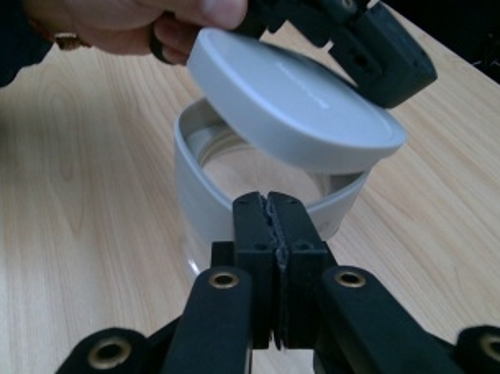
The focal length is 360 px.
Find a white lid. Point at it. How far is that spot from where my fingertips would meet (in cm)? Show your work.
Where the fingertips would meet: at (262, 217), depth ≈ 11.2 cm
White lid: at (281, 99), depth ≈ 12.4 cm
Forward = object depth − fingertip depth = 12.4 − 11.2 = 1.2 cm
Right of the fingertips ≈ 0.8 cm
Down from the fingertips ≈ -4.0 cm
Straight-line distance = √(forward² + right² + down²) = √(1.2² + 0.8² + (-4.0)²) = 4.3 cm
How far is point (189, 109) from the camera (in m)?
0.158
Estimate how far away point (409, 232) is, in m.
0.262
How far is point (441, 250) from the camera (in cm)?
25.5
